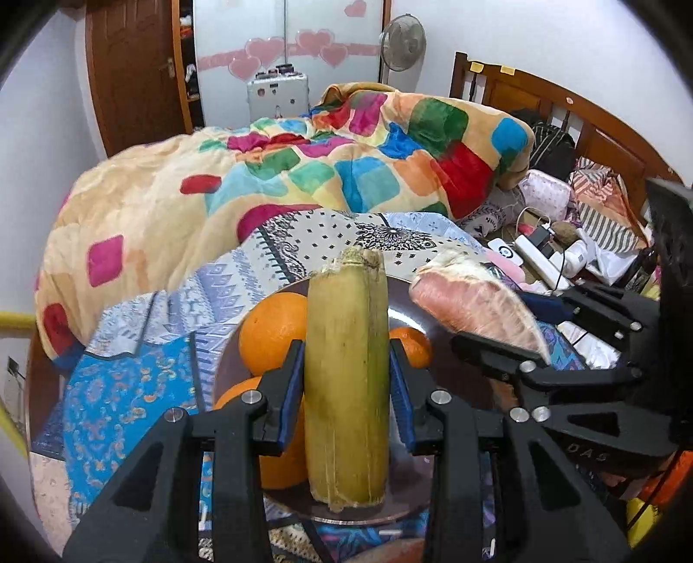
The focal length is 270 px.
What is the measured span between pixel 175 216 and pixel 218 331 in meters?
0.28

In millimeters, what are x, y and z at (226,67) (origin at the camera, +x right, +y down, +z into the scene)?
(-799, -1399, 1196)

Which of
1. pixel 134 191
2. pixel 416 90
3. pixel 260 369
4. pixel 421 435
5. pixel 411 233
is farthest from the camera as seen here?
pixel 416 90

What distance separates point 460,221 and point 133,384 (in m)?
0.62

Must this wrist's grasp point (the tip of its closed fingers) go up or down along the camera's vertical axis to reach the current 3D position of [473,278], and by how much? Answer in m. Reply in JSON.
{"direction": "up", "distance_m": 0.035}

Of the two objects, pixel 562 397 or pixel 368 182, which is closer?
pixel 562 397

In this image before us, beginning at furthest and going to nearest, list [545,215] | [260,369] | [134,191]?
[545,215], [134,191], [260,369]

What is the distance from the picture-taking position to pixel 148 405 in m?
0.16

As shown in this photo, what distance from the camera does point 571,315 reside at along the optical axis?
118mm

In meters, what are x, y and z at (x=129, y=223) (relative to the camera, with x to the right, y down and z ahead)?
(-0.388, -0.101, 0.349)

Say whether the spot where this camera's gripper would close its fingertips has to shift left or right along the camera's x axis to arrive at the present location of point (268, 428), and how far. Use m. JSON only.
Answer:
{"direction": "left", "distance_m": 0.023}

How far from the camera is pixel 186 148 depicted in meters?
0.58

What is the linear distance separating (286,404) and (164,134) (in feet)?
8.43

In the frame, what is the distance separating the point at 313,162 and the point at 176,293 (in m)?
0.35

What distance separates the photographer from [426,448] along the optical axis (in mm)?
64

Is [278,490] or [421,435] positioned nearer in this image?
[421,435]

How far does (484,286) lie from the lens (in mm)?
144

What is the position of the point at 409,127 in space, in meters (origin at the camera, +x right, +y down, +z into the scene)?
(0.159, -0.392, 0.597)

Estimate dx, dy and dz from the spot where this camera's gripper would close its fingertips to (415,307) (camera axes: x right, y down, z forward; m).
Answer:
(0.057, -0.012, 0.085)

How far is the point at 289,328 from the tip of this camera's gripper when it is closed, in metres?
0.04

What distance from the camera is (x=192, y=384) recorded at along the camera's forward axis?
176 mm

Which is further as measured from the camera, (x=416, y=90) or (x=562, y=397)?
(x=416, y=90)

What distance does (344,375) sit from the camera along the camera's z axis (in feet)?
0.30

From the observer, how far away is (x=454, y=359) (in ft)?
0.60

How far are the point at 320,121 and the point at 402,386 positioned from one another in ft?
3.21

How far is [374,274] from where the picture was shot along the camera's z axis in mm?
111

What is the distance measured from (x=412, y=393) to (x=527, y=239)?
64.8 cm
